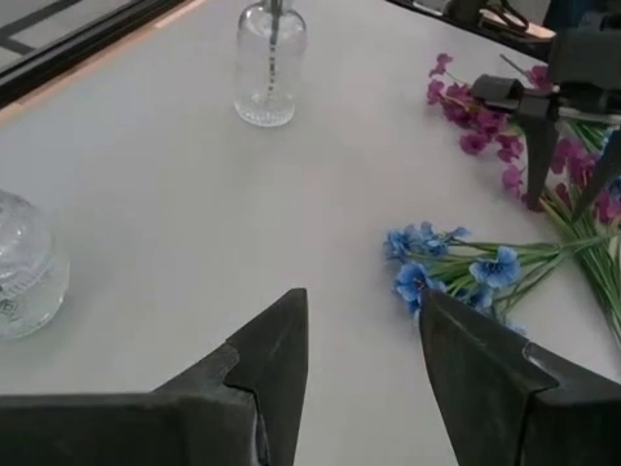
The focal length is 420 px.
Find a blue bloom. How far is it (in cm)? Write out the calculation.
Pixel: (496, 272)
Edge pixels: (477, 280), (517, 258)
Size in the image = sqrt((517 - 477)**2 + (280 - 258)**2) = 46 px
Physical size ~ 3.4 cm
Distance from the camera = focal length * physical size / size in the image = 420 * 3.4 / 46 = 31.0 cm
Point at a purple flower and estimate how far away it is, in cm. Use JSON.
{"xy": [444, 58], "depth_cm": 52.3}
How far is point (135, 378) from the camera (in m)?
0.262
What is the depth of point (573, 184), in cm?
45.5
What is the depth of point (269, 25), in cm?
36.6
